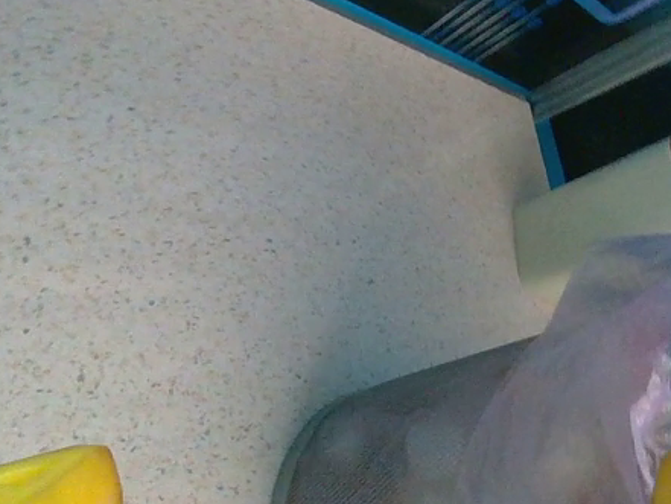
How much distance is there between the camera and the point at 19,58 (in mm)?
376

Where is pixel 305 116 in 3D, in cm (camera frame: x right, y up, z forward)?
(-2.6, 12.0, 53.1)

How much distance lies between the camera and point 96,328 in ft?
1.175

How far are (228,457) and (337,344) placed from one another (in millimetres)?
129

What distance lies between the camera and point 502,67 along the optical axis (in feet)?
2.684

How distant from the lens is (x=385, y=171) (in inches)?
23.00

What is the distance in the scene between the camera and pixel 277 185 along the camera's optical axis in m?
0.487

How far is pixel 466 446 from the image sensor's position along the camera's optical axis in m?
0.303

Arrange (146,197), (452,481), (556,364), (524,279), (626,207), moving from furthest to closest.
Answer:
1. (524,279)
2. (626,207)
3. (146,197)
4. (452,481)
5. (556,364)

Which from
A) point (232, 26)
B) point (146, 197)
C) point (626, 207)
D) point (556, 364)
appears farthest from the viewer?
point (626, 207)

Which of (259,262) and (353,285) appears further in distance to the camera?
(353,285)

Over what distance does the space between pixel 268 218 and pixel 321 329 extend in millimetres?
97

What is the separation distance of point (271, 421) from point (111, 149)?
0.694 ft

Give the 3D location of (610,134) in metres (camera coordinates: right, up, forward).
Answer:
(0.401, 0.171, 0.838)

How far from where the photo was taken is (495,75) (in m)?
0.819

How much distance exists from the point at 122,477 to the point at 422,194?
39.3cm

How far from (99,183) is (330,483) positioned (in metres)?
0.242

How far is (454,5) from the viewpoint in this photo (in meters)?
0.682

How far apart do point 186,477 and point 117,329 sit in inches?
3.91

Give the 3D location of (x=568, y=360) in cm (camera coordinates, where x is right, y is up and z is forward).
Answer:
(10.5, -4.9, 26.0)

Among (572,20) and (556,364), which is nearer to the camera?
(556,364)

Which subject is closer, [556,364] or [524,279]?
[556,364]

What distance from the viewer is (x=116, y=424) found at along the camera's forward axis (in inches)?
13.72
